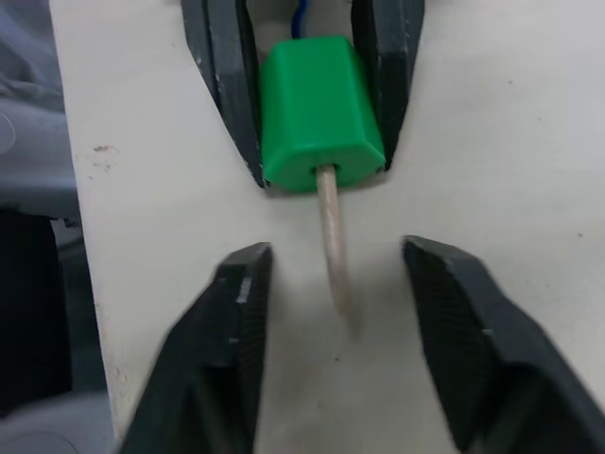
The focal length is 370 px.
Checking: how far is the spot at pixel (326, 228) from my camera right now? Roughly is fine.
10 centimeters

Estimate how far from the lens the spot at pixel (440, 248) is. Roughly is fine.
9 centimeters

What depth would a depth sensor at the camera report for the spot at pixel (173, 55)? Roughly is fine.
12 centimeters

Who's closer to the camera, the spot at pixel (97, 89) or the spot at pixel (442, 400)?
the spot at pixel (442, 400)

Tell me the distance between the spot at pixel (173, 55) and the spot at pixel (465, 167). Roughly is fine.
10 centimeters

